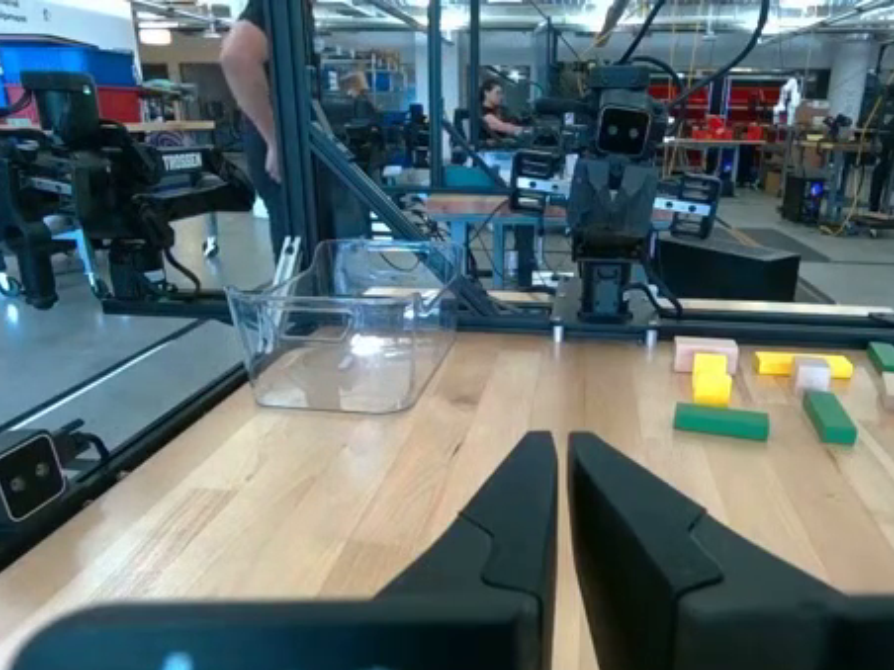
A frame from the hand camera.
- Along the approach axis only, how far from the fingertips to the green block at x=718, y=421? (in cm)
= 37.0
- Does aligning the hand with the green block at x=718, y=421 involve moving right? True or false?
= true
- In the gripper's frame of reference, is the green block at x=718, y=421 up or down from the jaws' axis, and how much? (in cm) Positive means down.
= 18.2
